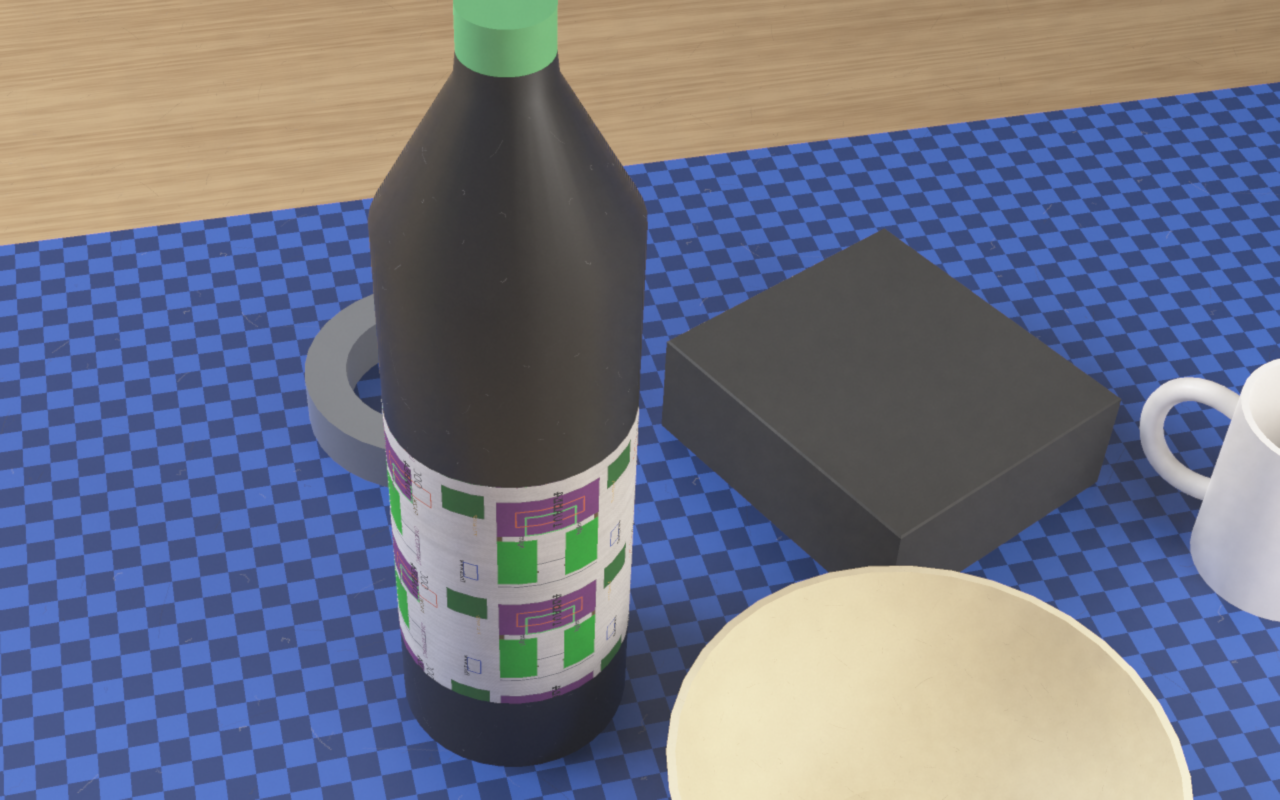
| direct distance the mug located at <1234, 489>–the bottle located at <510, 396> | 13.3 inches. |
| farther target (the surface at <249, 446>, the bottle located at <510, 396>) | The surface at <249, 446>. |
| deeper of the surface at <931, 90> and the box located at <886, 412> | The surface at <931, 90>. |
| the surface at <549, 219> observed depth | 22.1 inches. |
